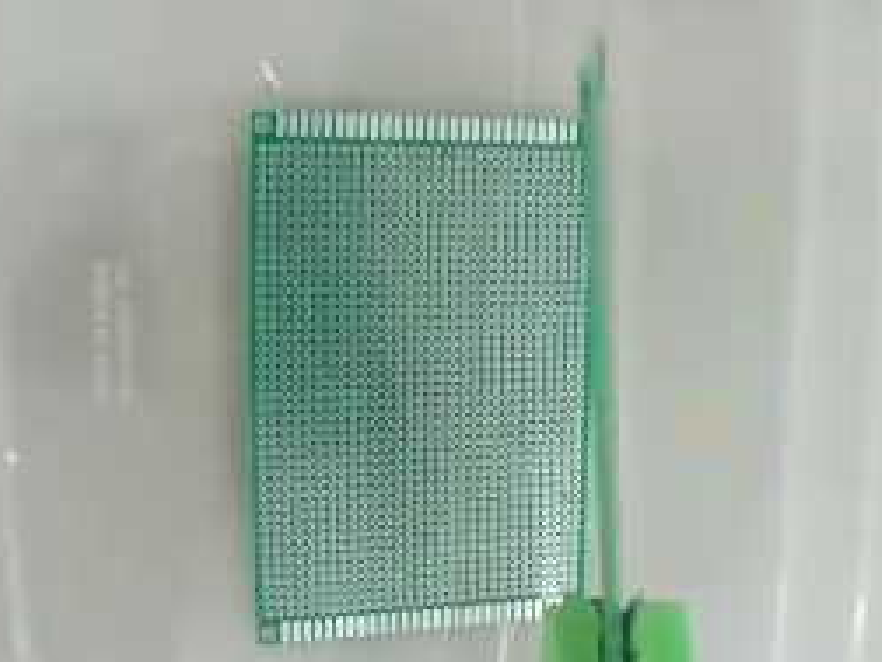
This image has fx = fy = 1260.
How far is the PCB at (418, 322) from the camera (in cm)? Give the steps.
True size ≈ 12.0 cm
Edge pixels: (418, 113), (418, 632)
Size in the image = 632 - 113 = 519 px
Depth = focal length * true size / size in the image = 1260 * 12.0 / 519 = 29.1 cm
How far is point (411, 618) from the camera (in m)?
0.287
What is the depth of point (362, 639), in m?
0.284
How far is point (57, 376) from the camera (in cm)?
25.2
